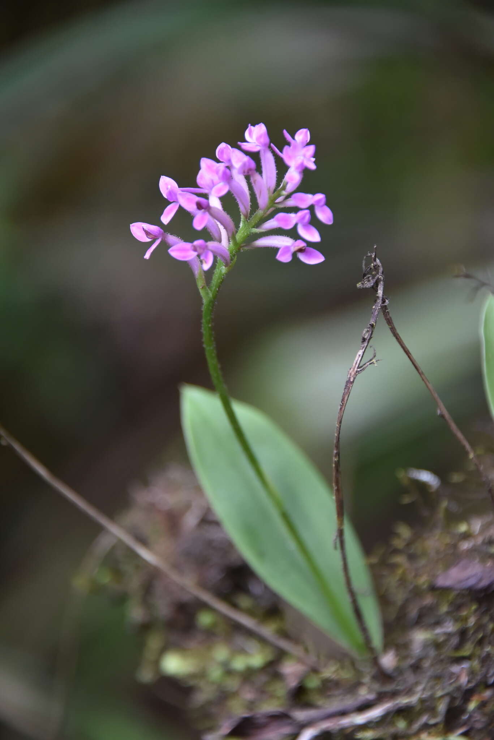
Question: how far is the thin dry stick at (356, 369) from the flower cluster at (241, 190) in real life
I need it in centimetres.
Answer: ~4.6 centimetres.

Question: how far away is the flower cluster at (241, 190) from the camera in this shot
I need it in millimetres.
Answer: ~178 millimetres.

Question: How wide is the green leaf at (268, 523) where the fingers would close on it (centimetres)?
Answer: ~2.9 centimetres.

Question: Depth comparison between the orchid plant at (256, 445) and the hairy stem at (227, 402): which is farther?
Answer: The orchid plant.

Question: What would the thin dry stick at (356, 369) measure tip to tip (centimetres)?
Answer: ~8.9 centimetres.

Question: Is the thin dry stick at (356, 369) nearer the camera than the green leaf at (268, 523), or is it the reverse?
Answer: The thin dry stick.

